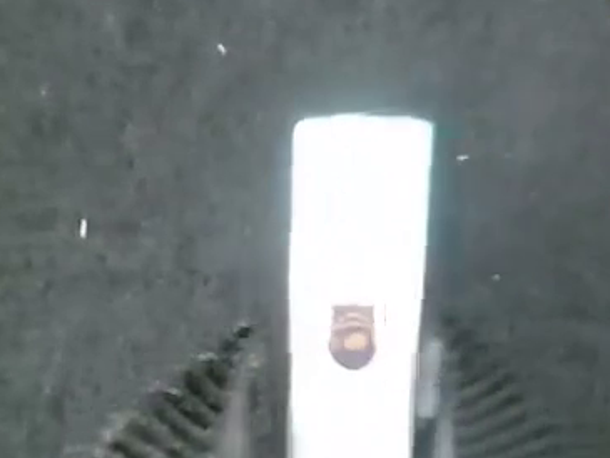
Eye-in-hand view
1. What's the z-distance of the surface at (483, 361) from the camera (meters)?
Approx. 0.112 m.
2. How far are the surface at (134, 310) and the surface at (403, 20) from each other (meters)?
Approx. 0.063 m.
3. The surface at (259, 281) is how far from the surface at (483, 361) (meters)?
Approx. 0.038 m.
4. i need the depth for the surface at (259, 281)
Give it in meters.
Approx. 0.124 m.
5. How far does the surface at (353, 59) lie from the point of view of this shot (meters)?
Approx. 0.118 m.
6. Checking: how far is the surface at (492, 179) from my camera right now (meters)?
Approx. 0.121 m.
